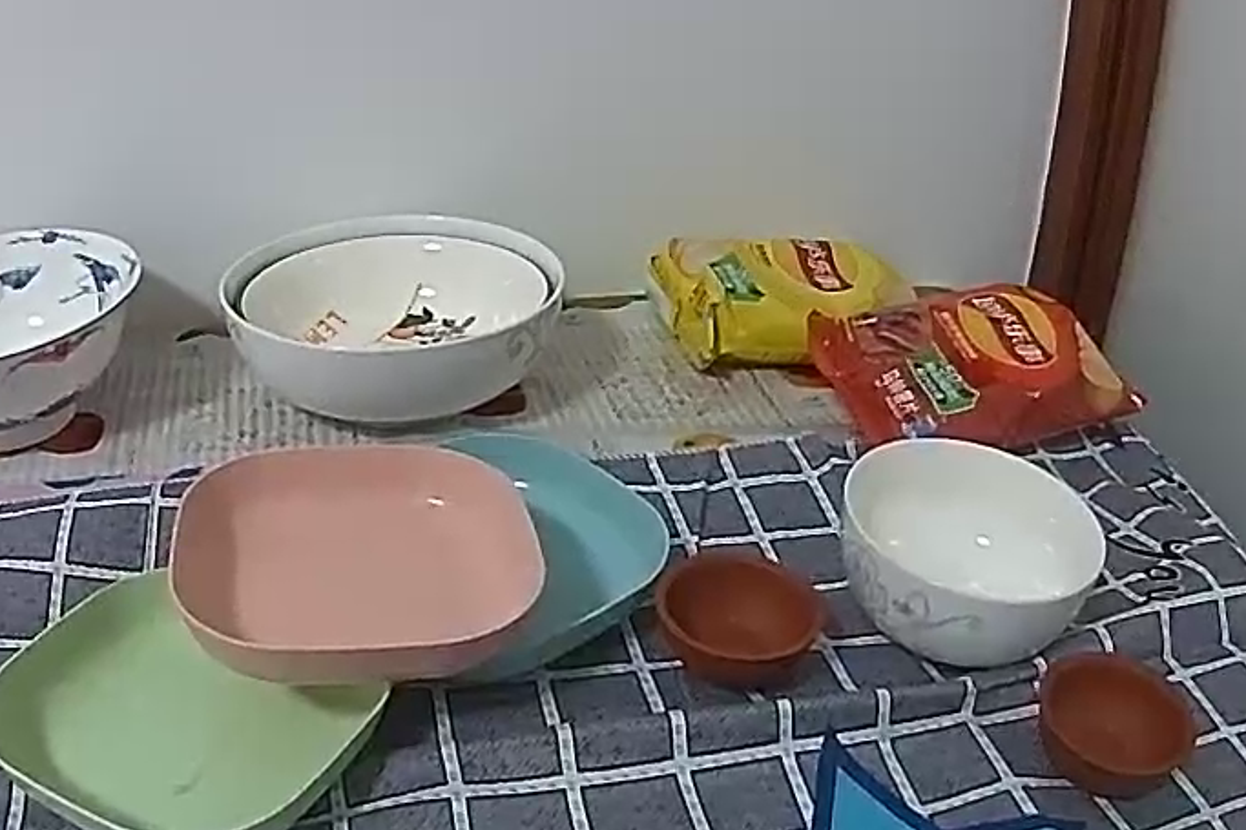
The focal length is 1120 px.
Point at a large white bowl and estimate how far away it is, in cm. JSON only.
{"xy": [971, 549], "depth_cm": 48.8}
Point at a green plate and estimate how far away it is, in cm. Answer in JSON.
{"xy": [119, 723], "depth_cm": 42.6}
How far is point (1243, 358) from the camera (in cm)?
63.9
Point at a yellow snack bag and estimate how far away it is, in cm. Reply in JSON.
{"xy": [737, 303], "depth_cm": 64.5}
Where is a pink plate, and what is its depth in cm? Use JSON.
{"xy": [321, 566], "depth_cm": 46.7}
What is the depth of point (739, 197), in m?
0.75
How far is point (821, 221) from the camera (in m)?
0.77
